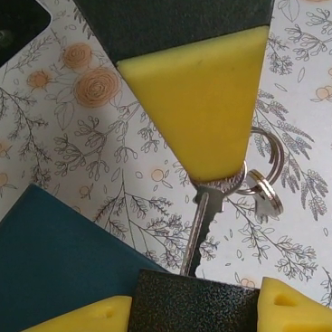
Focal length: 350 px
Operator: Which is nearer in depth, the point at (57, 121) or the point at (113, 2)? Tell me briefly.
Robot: The point at (113, 2).
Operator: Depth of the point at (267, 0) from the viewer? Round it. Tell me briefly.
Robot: Roughly 8 cm from the viewpoint.
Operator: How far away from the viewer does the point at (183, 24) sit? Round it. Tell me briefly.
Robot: Roughly 8 cm.
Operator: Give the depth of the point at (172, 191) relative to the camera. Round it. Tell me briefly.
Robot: About 24 cm from the camera.
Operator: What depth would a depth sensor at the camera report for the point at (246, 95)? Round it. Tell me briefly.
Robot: Estimated at 8 cm.
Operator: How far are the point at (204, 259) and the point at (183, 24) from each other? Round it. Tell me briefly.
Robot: Around 17 cm, point to point.
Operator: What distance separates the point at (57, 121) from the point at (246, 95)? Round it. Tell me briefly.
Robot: roughly 23 cm
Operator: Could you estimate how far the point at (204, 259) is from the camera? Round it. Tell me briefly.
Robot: Roughly 22 cm.
